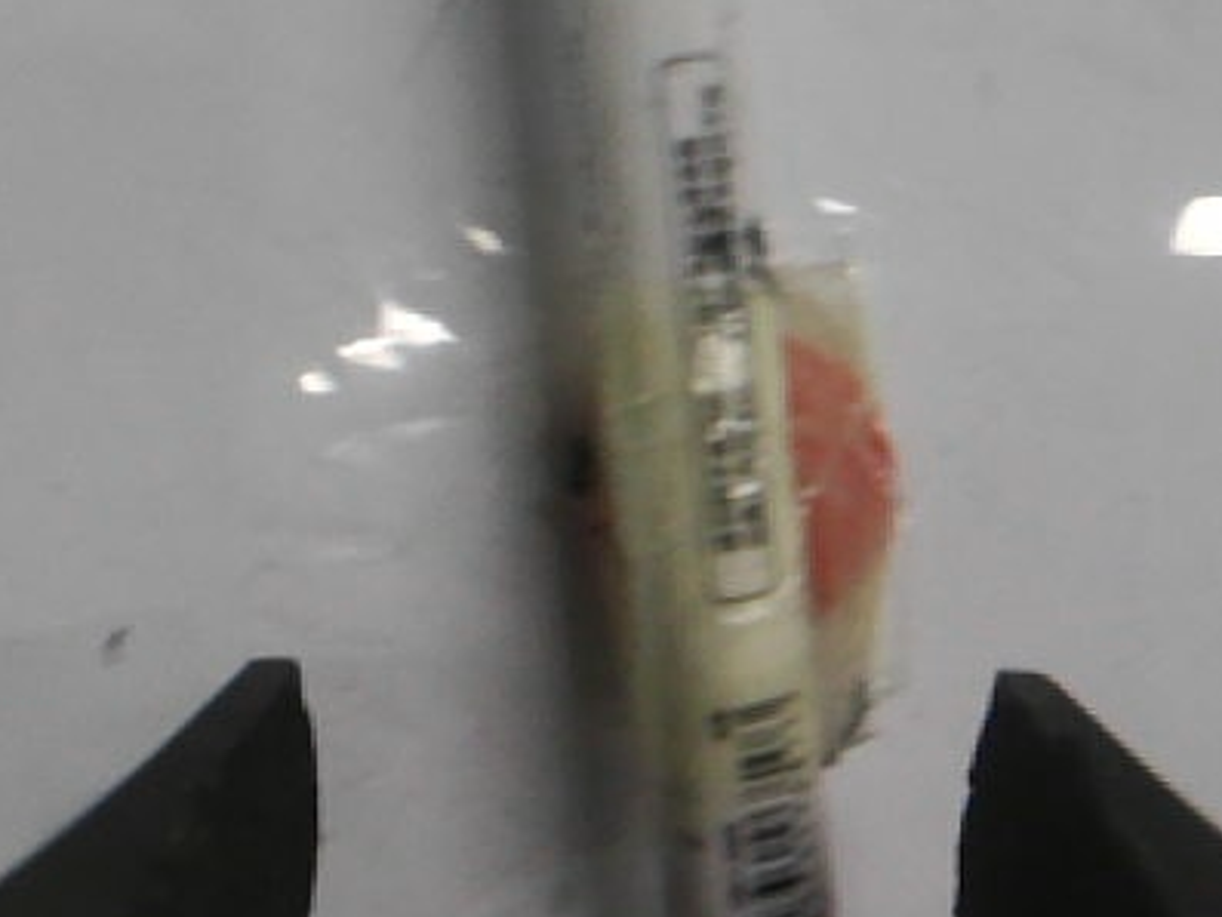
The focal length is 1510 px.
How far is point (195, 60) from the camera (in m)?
0.13
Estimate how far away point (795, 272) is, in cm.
14.7
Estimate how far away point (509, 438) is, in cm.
14.1
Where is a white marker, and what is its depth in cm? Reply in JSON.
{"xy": [684, 333], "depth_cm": 12.9}
